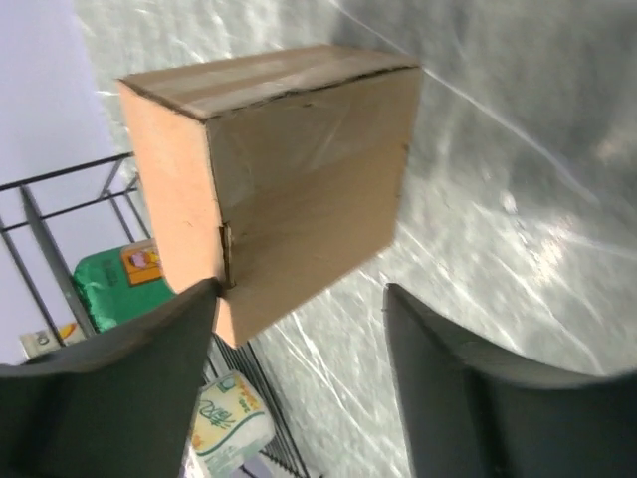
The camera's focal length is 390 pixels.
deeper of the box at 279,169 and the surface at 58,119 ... surface at 58,119
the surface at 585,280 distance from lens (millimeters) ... 157
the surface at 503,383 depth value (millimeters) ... 54
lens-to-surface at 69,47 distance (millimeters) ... 506
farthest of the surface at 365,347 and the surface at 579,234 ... surface at 365,347
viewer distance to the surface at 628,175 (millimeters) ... 133
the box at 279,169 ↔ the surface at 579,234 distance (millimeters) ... 120
